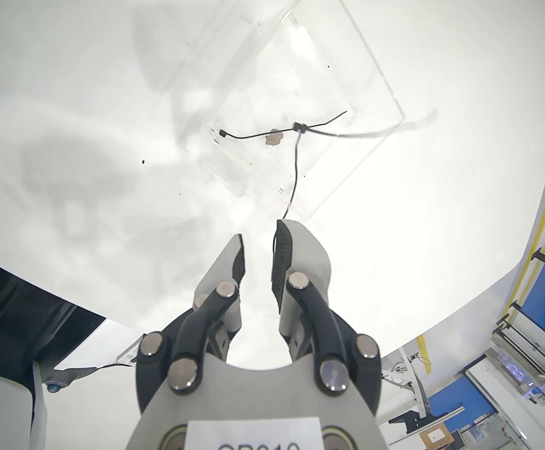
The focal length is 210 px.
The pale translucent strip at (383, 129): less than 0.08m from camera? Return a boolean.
False
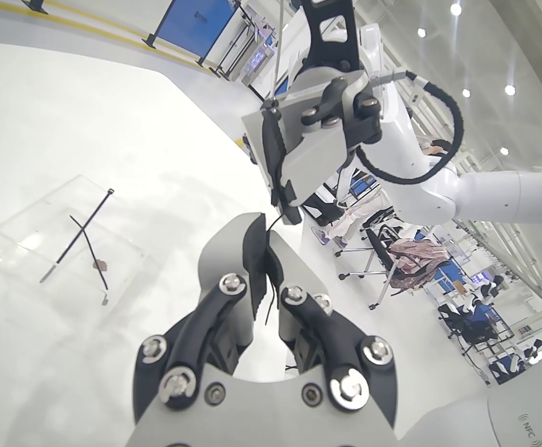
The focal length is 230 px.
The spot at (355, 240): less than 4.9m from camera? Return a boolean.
True
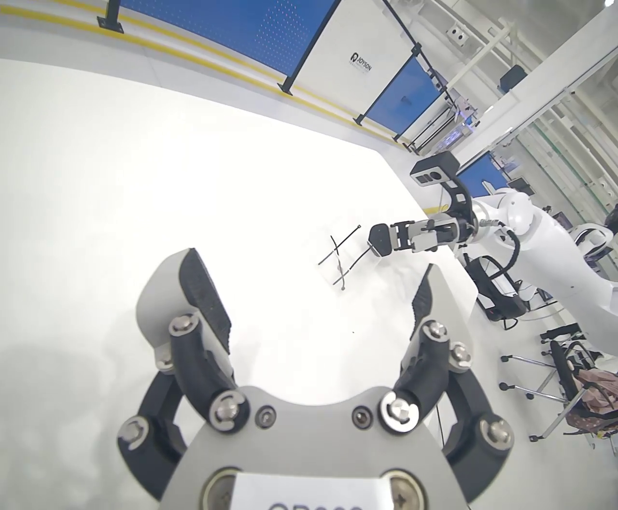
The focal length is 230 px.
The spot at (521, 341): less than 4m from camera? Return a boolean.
True
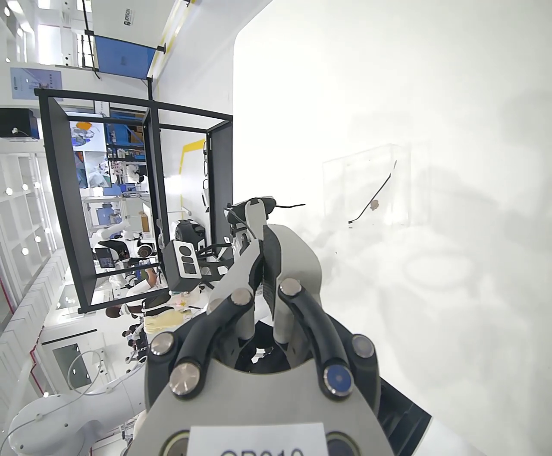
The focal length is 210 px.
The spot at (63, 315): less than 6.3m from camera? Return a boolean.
True
